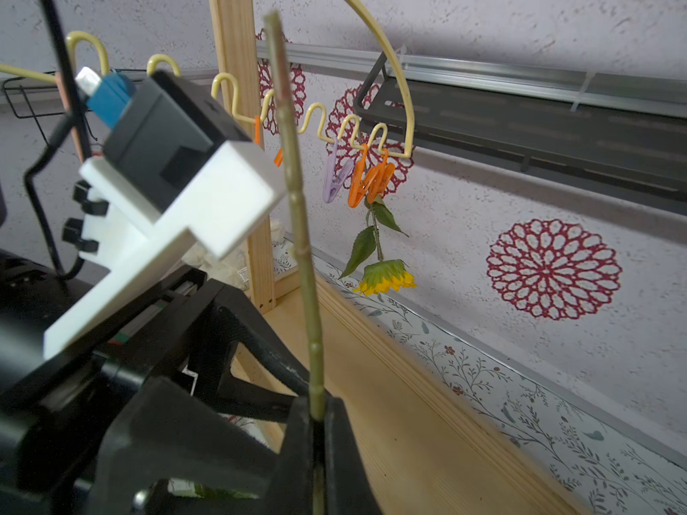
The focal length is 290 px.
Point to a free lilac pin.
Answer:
(333, 176)

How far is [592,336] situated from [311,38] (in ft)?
2.314

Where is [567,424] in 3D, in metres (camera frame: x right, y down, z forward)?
(0.344, 0.241, 0.486)

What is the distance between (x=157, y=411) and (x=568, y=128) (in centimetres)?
46.4

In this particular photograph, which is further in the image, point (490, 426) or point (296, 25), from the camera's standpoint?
point (296, 25)

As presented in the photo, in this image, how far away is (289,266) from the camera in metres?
0.718

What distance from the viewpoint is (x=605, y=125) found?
1.152 feet

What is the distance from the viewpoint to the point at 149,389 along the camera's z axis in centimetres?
8.9

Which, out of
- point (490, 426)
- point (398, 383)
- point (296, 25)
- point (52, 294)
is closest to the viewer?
point (52, 294)

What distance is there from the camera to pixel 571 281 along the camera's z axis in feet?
1.627

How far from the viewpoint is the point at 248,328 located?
0.139 m

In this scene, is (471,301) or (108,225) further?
(471,301)

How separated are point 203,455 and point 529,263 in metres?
0.562

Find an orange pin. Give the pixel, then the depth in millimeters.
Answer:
(369, 178), 397 millimeters

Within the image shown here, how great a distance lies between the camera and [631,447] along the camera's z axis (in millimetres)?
470

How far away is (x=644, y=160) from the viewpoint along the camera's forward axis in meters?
0.328

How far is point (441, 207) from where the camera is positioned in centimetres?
56.5

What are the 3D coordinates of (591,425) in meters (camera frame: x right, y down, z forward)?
(0.382, 0.243, 0.489)

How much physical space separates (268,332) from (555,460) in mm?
503
